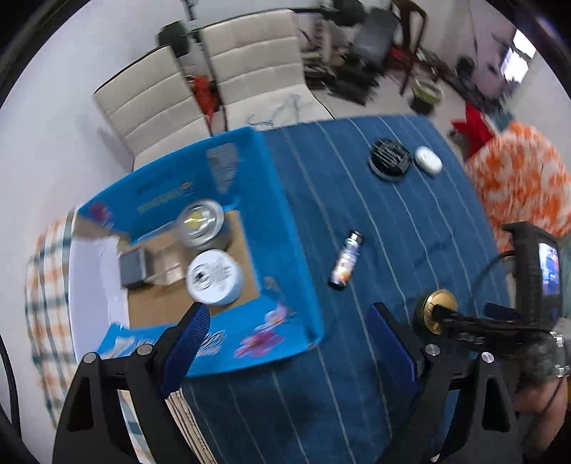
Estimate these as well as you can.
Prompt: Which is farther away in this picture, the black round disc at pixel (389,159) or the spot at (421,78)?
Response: the spot at (421,78)

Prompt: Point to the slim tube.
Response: (346,260)

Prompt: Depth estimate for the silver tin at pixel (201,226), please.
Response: 26 cm

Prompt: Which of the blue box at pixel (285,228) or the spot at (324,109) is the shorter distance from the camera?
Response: the blue box at pixel (285,228)

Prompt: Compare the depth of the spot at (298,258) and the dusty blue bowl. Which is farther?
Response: no dusty blue bowl visible

